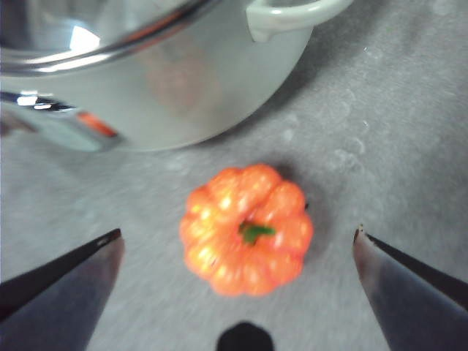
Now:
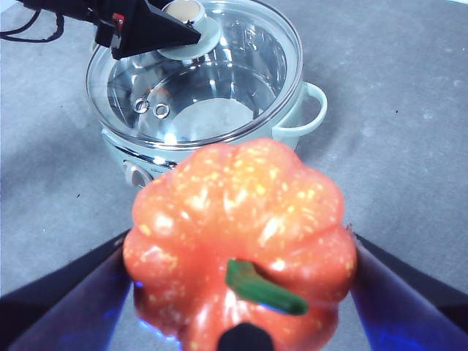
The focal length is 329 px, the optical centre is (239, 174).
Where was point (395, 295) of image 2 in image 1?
on the gripper
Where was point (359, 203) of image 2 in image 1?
[414, 145]
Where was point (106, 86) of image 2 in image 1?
out of view
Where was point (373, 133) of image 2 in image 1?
[452, 8]
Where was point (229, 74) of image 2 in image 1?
out of view
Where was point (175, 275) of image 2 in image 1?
moved
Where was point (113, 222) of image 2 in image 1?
[23, 176]
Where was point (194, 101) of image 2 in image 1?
out of view
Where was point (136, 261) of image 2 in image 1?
moved
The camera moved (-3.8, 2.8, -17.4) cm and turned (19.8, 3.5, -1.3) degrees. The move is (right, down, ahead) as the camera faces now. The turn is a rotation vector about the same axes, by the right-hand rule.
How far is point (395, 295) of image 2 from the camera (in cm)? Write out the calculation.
In image 1: it moves with the camera, so can't triangulate
Estimated depth ≈ 7.9 cm
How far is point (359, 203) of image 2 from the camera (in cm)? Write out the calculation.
In image 1: (414, 145)
Lens distortion: small
Corrected for the turn = (414, 145) rotated by (-19.8, -3.5, 1.3) degrees = (393, 264)
Shift in y = 264 - 203 = 61 px
Pixels from centre = 264 - 174 = 90 px
Depth = (focal length · move down - pixels from centre · move ahead) / shift = (329 · 2.8 - 90 · (-17.4)) / 61 = (921.2 - (-1566)) / 61 = 2487.2 / 61 = 40.8 cm
